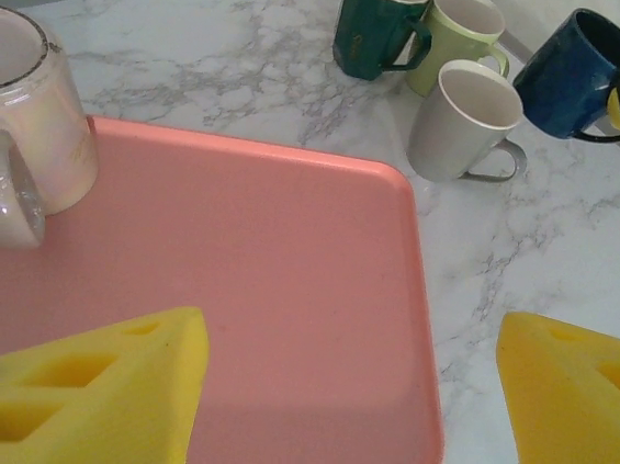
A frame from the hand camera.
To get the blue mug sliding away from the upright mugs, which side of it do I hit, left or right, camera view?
Left.
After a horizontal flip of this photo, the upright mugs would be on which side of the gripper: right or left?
Left.
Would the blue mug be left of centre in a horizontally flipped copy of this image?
Yes.
